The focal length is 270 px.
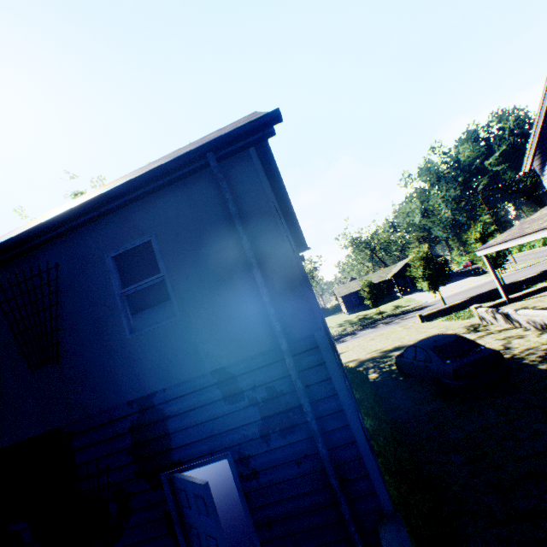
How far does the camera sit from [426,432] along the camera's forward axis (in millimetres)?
7621

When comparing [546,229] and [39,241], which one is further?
[546,229]

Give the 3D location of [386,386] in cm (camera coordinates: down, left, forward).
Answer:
(491, -491, 1187)

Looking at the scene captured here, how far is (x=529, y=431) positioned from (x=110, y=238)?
32.3 feet

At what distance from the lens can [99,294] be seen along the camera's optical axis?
16.1ft

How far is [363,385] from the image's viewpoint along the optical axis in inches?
437

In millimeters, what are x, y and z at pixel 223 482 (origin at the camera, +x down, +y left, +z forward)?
(6160, 1474, 8062)

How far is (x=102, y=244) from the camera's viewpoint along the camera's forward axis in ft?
16.4

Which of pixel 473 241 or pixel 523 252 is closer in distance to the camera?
pixel 473 241

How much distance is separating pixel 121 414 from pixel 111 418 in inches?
8.1

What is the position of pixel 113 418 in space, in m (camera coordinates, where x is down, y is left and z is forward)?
(2.44, 2.70, 4.61)

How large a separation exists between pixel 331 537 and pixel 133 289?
15.9 feet

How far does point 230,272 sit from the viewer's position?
452 centimetres

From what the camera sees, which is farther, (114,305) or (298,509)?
(114,305)

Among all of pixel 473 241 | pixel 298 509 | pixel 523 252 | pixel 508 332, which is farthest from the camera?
pixel 523 252

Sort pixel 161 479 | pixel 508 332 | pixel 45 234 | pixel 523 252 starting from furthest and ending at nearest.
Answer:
pixel 523 252
pixel 508 332
pixel 45 234
pixel 161 479

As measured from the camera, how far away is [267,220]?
4504mm

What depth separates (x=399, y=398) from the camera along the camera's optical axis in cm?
1028

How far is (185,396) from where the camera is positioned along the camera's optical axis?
4438mm

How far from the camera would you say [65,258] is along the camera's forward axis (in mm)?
5102

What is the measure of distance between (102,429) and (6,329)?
2.73 meters

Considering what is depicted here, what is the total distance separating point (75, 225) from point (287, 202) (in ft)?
29.8

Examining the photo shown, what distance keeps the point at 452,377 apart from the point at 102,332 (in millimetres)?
9454
